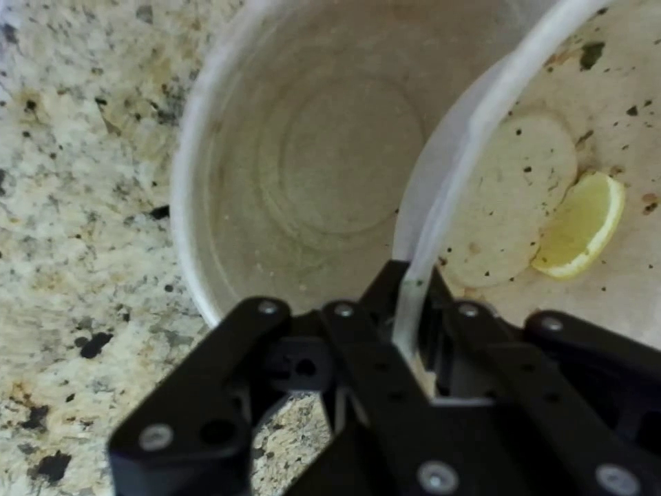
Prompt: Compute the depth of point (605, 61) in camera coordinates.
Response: 21.3 cm

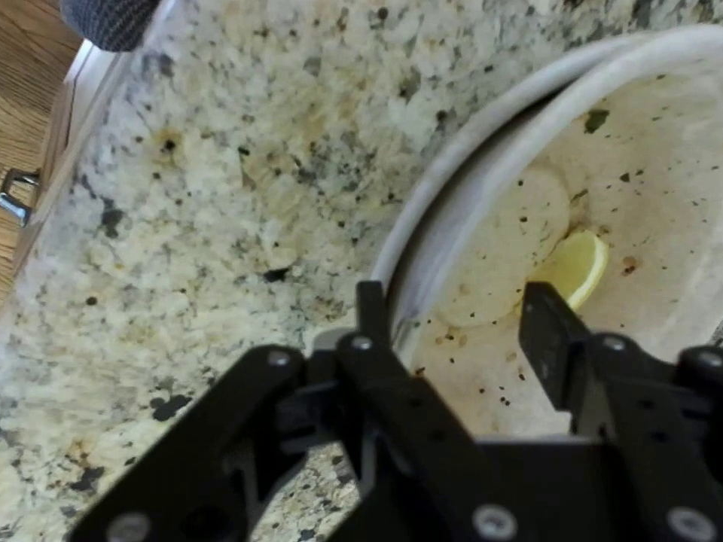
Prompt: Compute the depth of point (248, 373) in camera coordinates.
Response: 11.2 cm

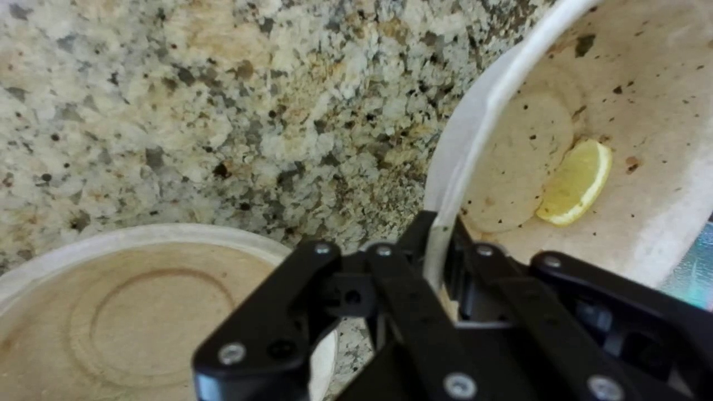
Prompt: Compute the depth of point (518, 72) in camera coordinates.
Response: 13.0 cm

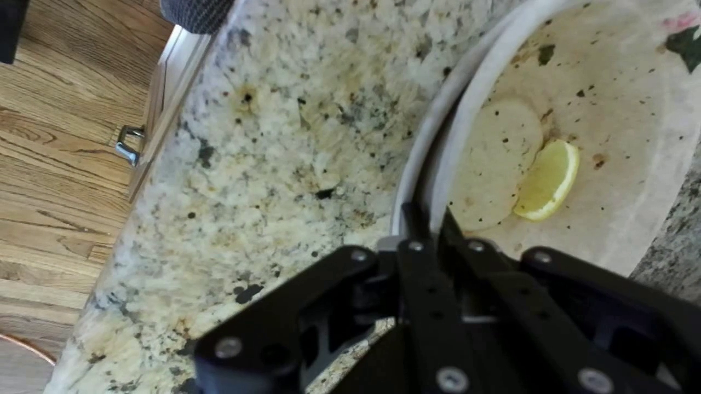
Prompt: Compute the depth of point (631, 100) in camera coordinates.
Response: 23.3 cm

